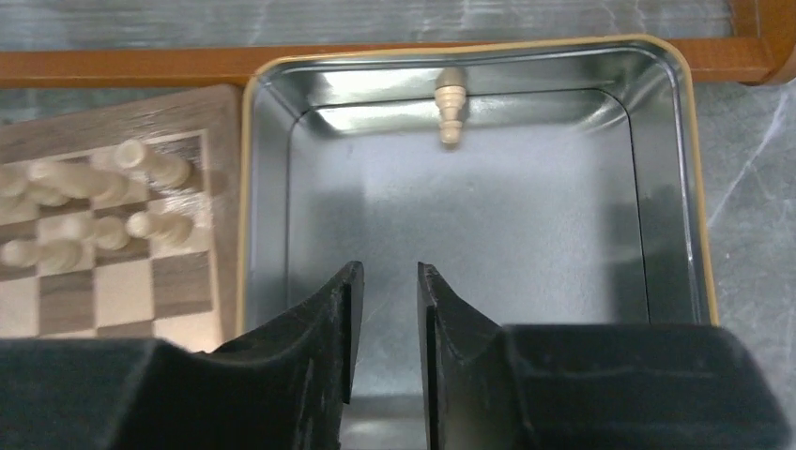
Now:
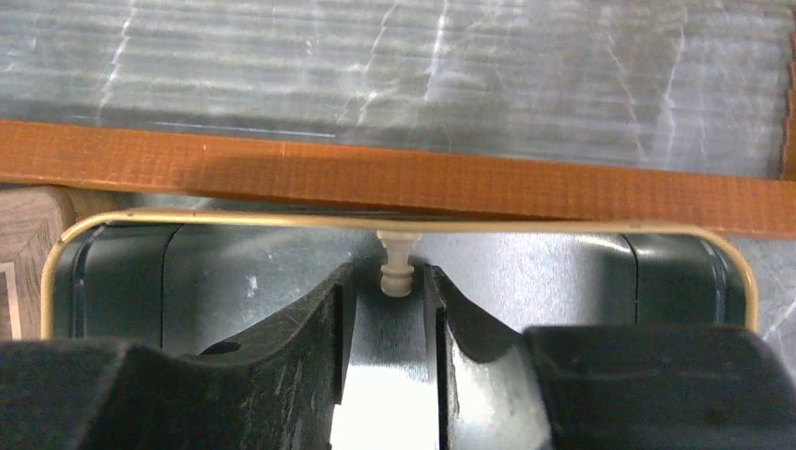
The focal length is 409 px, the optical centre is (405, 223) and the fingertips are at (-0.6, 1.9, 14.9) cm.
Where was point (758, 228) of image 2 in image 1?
[708, 67]
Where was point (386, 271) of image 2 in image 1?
[443, 125]
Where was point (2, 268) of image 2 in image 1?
[199, 132]
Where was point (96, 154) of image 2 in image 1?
[256, 60]
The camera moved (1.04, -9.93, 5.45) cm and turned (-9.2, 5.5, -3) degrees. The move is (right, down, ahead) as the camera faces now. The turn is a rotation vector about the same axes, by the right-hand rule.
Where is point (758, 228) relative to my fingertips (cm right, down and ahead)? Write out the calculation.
Match in image 1: (708, 67)
Lens distortion: small
With the camera's turn undone = (708, 67) rotated by (9.2, -5.5, 3) degrees = (679, 16)
Shift in y = 16 − 228 = -212 px
Pixels from centre = 16 − 223 = -207 px
Depth = (focal length × move down − pixels from centre × move ahead) / shift = (409 × (-9.93) − (-207) × 5.45) / (-212) = (-4061.37 − (-1128.15)) / (-212) = -2933.22 / (-212) = 13.8 cm
Right of the camera ≈ 12.1 cm
Down from the camera ≈ 0.2 cm
From the fingertips = (right, down, depth) − fingertips = (12.1, 0.2, 13.8) − (-0.6, 1.9, 14.9) = (12.7, -1.7, -1.1) cm
Is that point where the fingertips would close? no
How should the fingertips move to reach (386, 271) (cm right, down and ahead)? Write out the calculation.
Match in image 1: (443, 125)
Lens distortion: small
With the camera's turn undone = (443, 125) rotated by (9.2, -5.5, 3) degrees = (412, 54)
Shift in y = 54 − 271 = -217 px
Pixels from centre = 54 − 223 = -169 px
Depth = (focal length × move down − pixels from centre × move ahead) / shift = (409 × (-9.93) − (-169) × 5.45) / (-217) = (-4061.37 − (-921.05)) / (-217) = -3140.32 / (-217) = 14.5 cm
Right of the camera = (x − centre x) × depth / focal length = (386 − 405) × 14.5 / 409 = -0.7 cm
Down from the camera = (y − centre y) × depth / focal length = (271 − 223) × 14.5 / 409 = 1.7 cm
From the fingertips = (right, down, depth) − fingertips = (-0.7, 1.7, 14.5) − (-0.6, 1.9, 14.9) = (-0.1, -0.2, -0.4) cm
Is that point where the fingertips would close? yes
